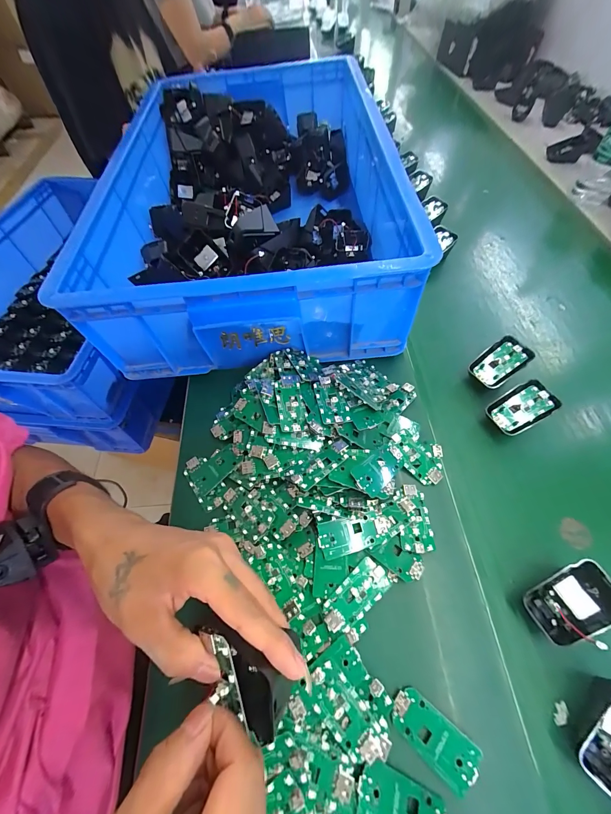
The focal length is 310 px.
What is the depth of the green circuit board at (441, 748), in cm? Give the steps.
Edges: (393, 697), (477, 781)
Actual size ≈ 8.8 cm
Size in pixels = √((477 − 393)² + (781 − 697)²) = 119 px
Distance from the camera = focal length × actual size ÷ size in pixels = 310 × 8.8 ÷ 119 = 22.9 cm
